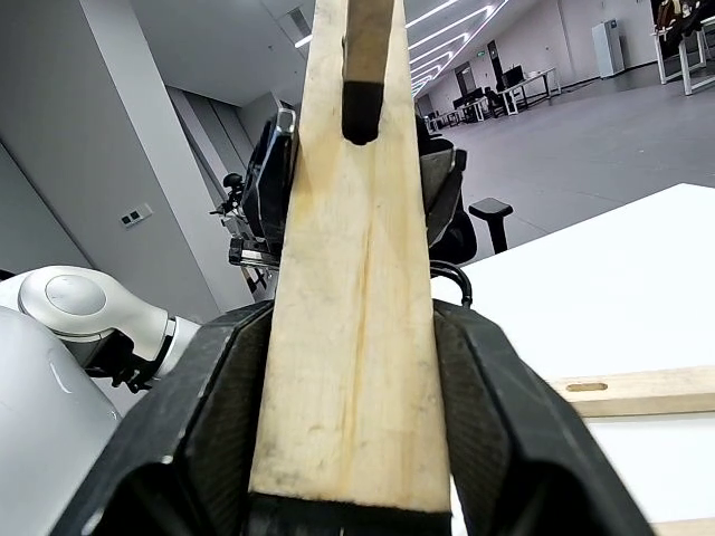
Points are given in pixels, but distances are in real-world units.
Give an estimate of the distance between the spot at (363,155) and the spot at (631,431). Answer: Best guess: 0.334 meters.
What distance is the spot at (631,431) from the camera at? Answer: The depth is 0.284 meters.
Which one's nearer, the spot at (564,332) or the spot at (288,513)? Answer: The spot at (288,513) sits closer.
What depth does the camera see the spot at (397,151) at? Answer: Maybe 0.104 meters.
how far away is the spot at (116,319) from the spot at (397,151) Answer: Looks like 0.306 meters.
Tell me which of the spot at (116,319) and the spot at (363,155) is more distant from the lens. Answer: The spot at (116,319), I'd say.
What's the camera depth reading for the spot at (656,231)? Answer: Close to 0.514 meters.
